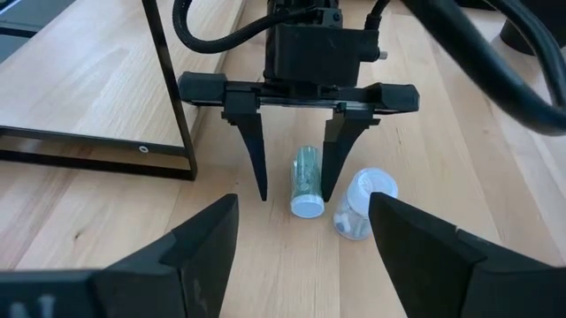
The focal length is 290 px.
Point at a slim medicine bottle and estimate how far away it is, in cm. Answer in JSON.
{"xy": [308, 180], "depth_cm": 23.9}
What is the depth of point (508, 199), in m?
0.272
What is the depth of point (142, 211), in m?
0.239
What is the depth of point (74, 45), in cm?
29.5
